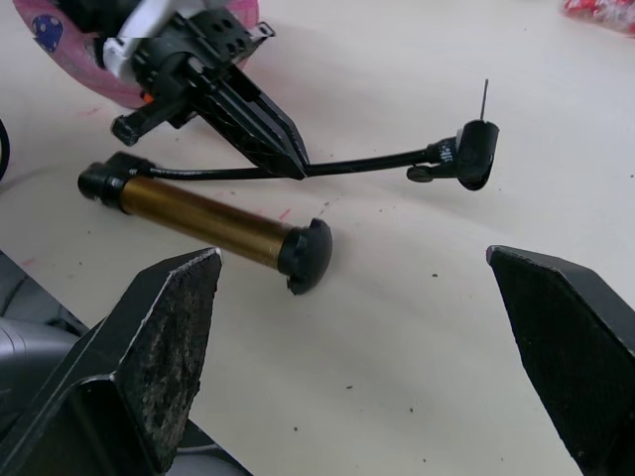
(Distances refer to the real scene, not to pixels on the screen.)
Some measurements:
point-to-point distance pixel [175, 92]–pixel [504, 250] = 16.0 cm.
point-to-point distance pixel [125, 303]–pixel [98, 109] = 35.8 cm.
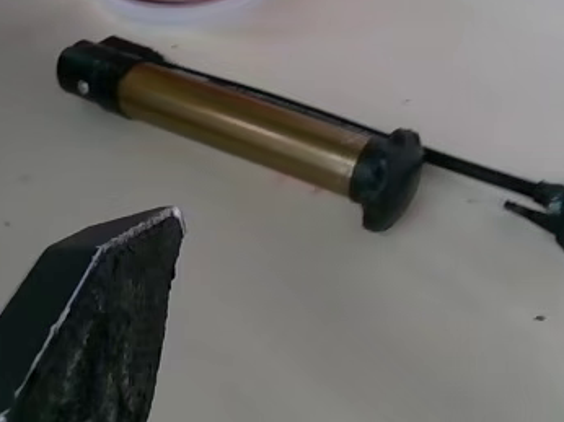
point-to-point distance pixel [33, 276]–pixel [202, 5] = 30.7 cm.
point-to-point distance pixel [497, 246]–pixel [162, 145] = 16.4 cm.
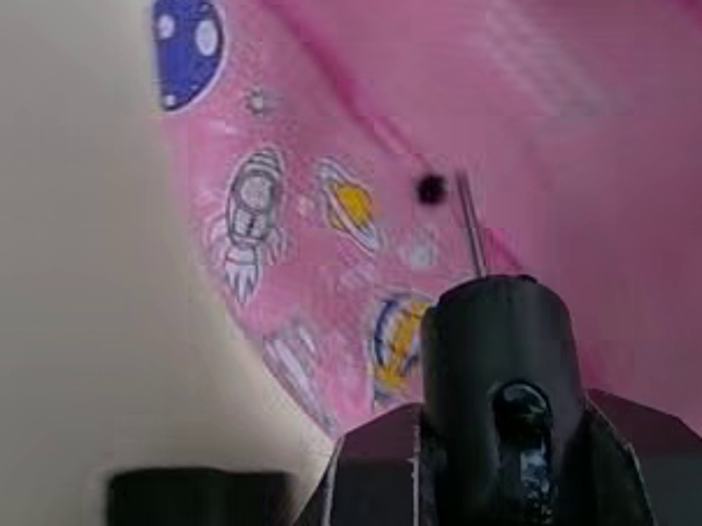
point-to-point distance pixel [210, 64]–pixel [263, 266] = 3.9 cm.
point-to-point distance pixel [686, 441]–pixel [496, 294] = 2.8 cm.
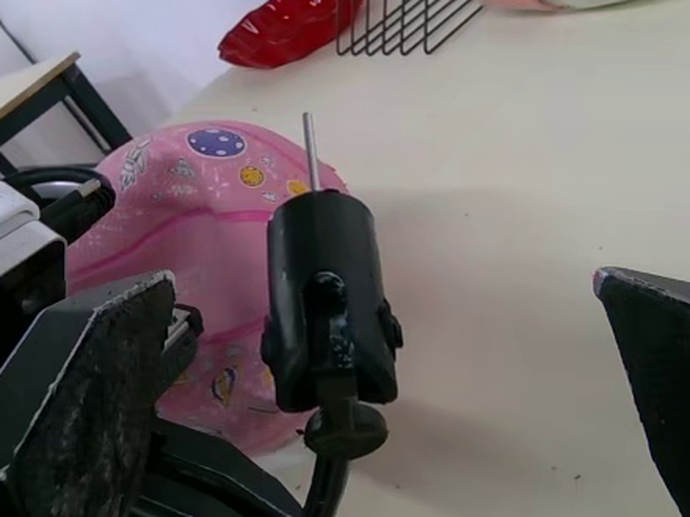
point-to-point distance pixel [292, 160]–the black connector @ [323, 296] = 17.0 cm.
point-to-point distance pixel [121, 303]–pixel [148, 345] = 1.2 cm.
